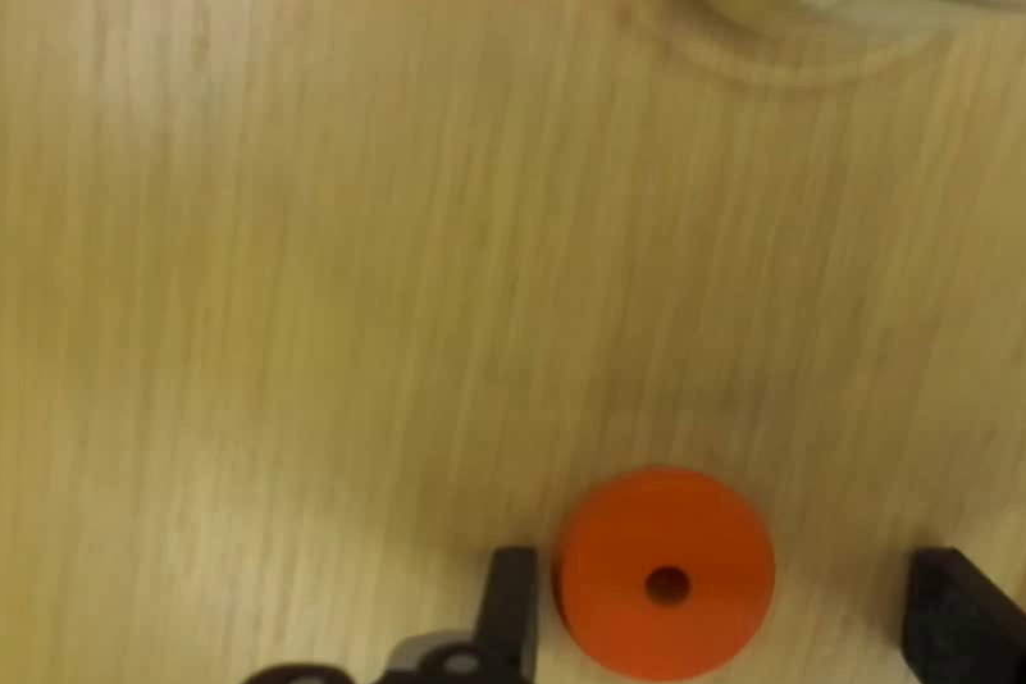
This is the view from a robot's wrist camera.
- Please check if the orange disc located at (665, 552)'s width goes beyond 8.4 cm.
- no
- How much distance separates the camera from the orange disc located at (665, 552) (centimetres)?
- 15.2 cm
